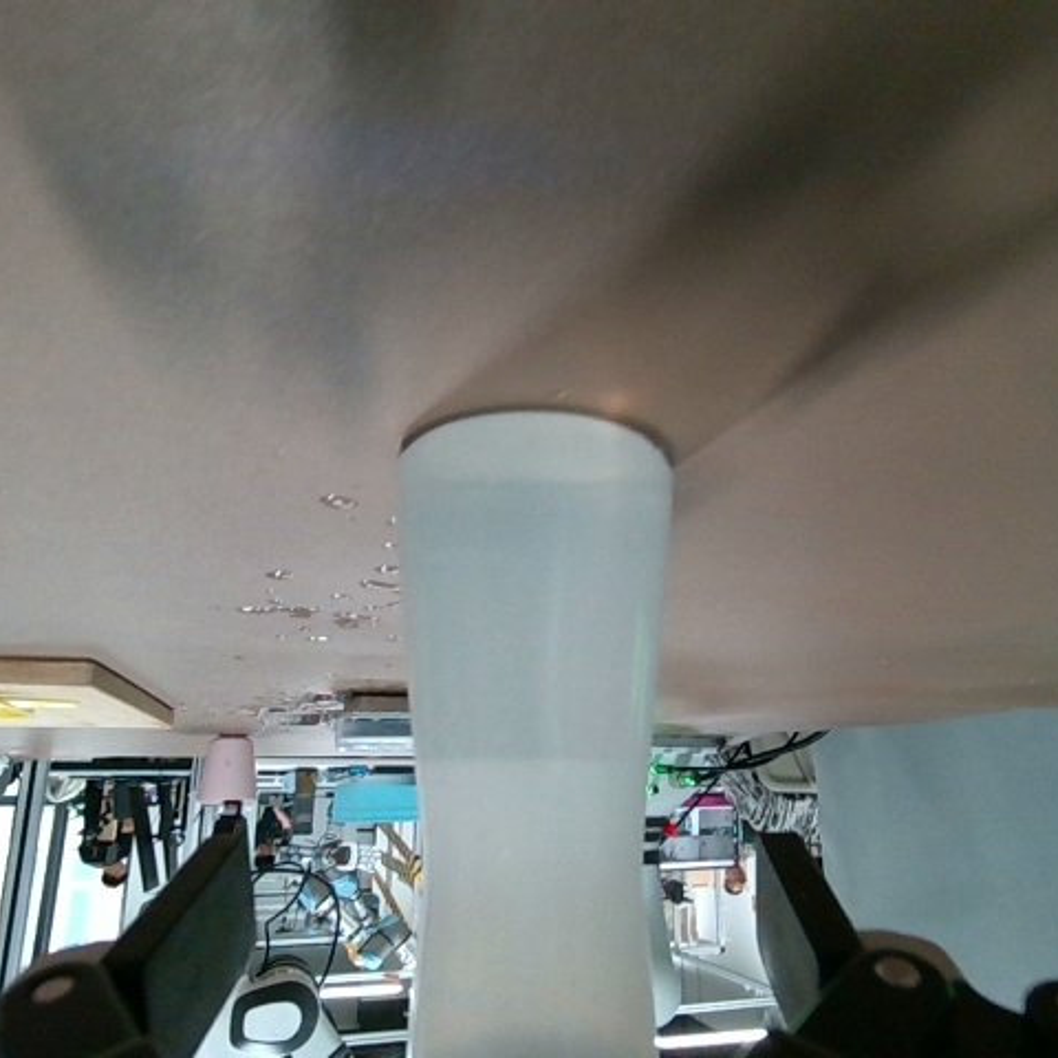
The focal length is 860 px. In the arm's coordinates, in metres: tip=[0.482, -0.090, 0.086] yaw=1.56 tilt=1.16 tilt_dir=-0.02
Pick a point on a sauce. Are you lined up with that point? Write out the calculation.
Sauce: pixel (532, 662)
Spot straight below the gripper: (514, 487)
Gap right in the image ≈ 0.004 m
Gap up in the image ≈ -0.008 m
Image right, in the arm's axes = (cos(yaw), sin(yaw)) = (cos(1.56), sin(1.56)) = (0.011, 1.000)
Image up, in the arm's axes = (-sin(yaw), cos(yaw)) = (-1.000, 0.011)
Move = gap right · image right + gap up · image up = 0.004 · (0.011, 1.000) + (-0.008) · (-1.000, 0.011) = (0.008, 0.004) m
Goal = tip + move = (0.482, -0.090) + (0.008, 0.004) = (0.490, -0.086) m
Length of the move = √(0.008² + 0.004²) = 0.009 m
Lined up (within 0.02 m)? 0.009 < 0.02, so yes
